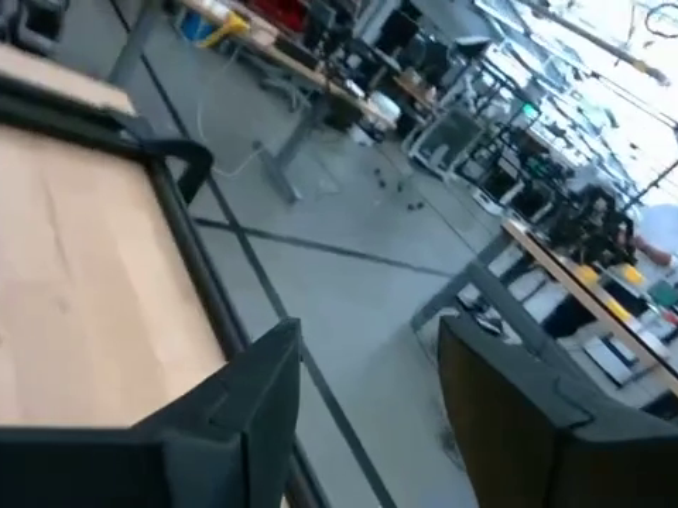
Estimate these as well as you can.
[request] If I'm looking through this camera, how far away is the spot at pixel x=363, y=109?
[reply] 288.1 cm
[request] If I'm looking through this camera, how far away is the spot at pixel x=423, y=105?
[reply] 503.7 cm
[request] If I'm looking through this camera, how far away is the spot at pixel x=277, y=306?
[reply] 210.4 cm
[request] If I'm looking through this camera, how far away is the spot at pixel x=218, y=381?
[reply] 7.1 cm
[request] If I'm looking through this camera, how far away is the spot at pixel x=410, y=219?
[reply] 456.3 cm
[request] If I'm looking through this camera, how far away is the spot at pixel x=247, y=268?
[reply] 220.5 cm
